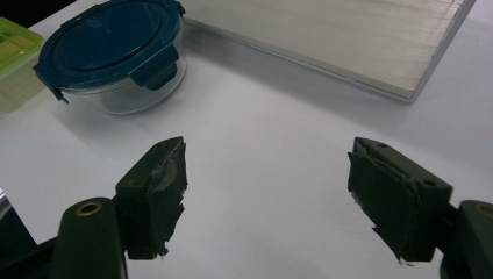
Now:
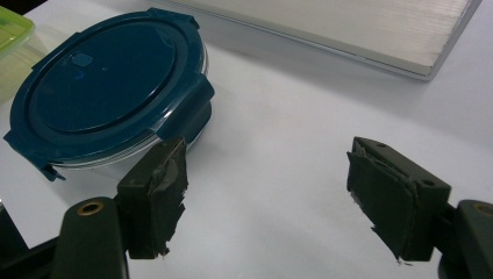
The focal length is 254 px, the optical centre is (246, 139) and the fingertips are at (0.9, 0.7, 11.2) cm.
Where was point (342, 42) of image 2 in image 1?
[334, 65]
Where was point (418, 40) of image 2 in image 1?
[401, 66]
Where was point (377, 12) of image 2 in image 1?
[366, 39]
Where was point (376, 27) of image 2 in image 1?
[364, 53]
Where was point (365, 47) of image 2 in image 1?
[355, 70]
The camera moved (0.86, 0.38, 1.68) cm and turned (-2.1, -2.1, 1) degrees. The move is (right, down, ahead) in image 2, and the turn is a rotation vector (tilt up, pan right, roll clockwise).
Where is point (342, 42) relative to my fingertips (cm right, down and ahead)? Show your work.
Same point in image 1: (334, 65)
Lens distortion: small
Corrected for the turn = (334, 65) rotated by (2.1, 2.1, -1) degrees = (344, 52)
Shift in y = 52 - 42 = 10 px
Pixels from centre = 52 - 139 = -87 px
Depth = (focal length * move down - pixels from centre * move ahead) / shift = (254 * 0.38 - (-87) * 1.68) / 10 = (96.52 - (-146.16)) / 10 = 242.68 / 10 = 24.3 cm
Right of the camera: about 9.3 cm
Down from the camera: about -9.3 cm
Offset = (right, down, depth) - fingertips = (9.3, -9.3, 24.3) - (0.9, 0.7, 11.2) = (8.4, -10.0, 13.1) cm
If I closed now, would that point be between the fingertips? no
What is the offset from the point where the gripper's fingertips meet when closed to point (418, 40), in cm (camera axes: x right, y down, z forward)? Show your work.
Same point in image 1: (401, 66)
Lens distortion: small
Corrected for the turn = (401, 66) rotated by (2.1, 2.1, -1) degrees = (415, 51)
Shift in y = 51 - 40 = 11 px
Pixels from centre = 51 - 139 = -88 px
Depth = (focal length * move down - pixels from centre * move ahead) / shift = (254 * 0.38 - (-88) * 1.68) / 11 = (96.52 - (-147.84)) / 11 = 244.36 / 11 = 22.2 cm
Right of the camera: about 15.2 cm
Down from the camera: about -8.8 cm
Offset = (right, down, depth) - fingertips = (15.2, -8.8, 22.2) - (0.9, 0.7, 11.2) = (14.3, -9.5, 11.0) cm
If I closed now, would that point be between the fingertips? no
